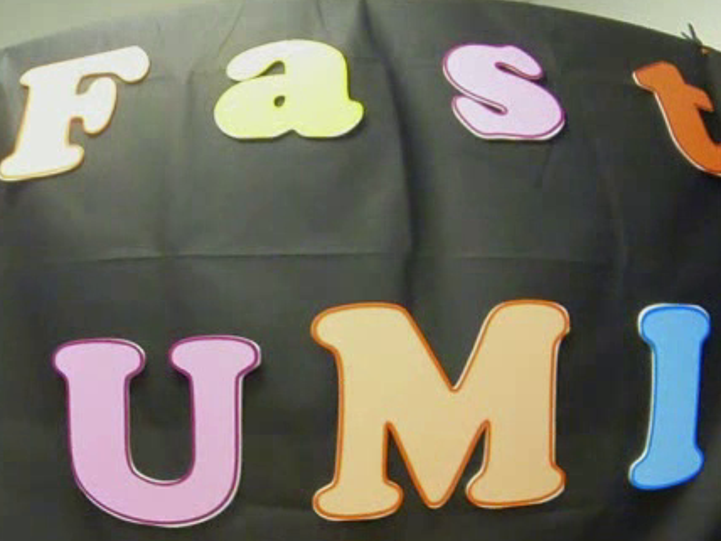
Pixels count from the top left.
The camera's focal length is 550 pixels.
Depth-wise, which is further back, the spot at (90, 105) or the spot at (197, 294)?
Of the spot at (90, 105) and the spot at (197, 294), the more remote from the camera is the spot at (90, 105).

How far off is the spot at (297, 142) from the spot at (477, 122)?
The real-world distance between the spot at (477, 122) and the spot at (297, 142) is approximately 11.5 in.

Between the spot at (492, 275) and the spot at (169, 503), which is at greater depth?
Between the spot at (492, 275) and the spot at (169, 503), the one lying at greater depth is the spot at (492, 275).

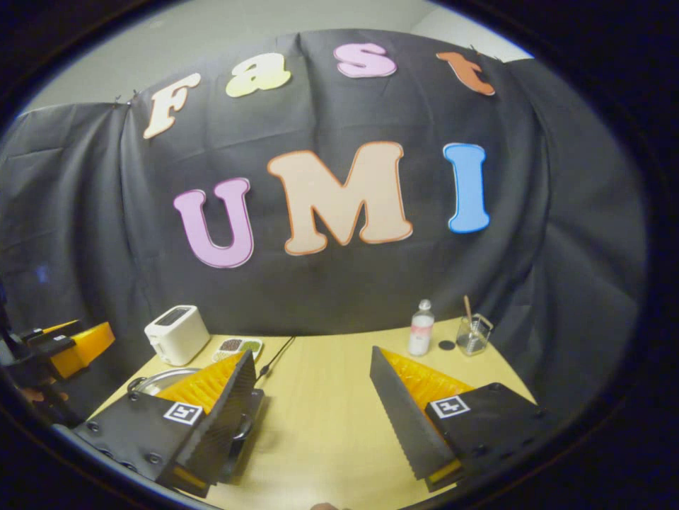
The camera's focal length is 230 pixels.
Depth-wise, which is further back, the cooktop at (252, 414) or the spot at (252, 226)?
Of the cooktop at (252, 414) and the spot at (252, 226), the more remote from the camera is the spot at (252, 226).

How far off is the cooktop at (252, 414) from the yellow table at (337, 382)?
The real-world distance between the yellow table at (337, 382) and the cooktop at (252, 414) is approximately 9.5 in.

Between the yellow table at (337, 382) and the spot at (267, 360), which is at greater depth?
Between the yellow table at (337, 382) and the spot at (267, 360), the one lying at greater depth is the spot at (267, 360).

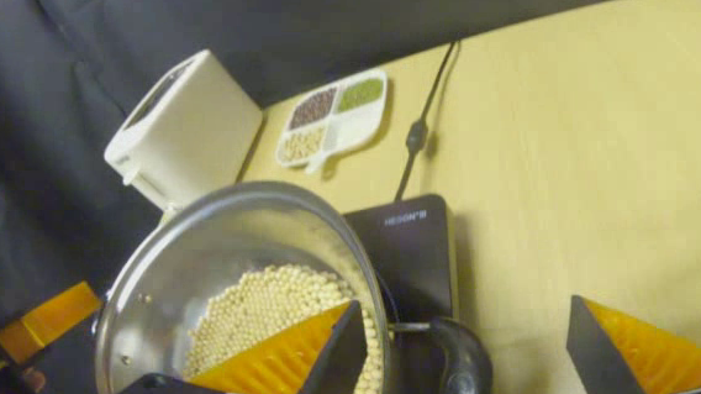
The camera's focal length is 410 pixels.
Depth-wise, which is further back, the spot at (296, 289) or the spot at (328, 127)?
Of the spot at (296, 289) and the spot at (328, 127), the more remote from the camera is the spot at (328, 127).

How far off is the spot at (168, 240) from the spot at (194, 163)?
The real-world distance between the spot at (194, 163) and the spot at (168, 240) is approximately 7.4 in.

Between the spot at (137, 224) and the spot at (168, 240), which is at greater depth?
Between the spot at (137, 224) and the spot at (168, 240), the one lying at greater depth is the spot at (137, 224).

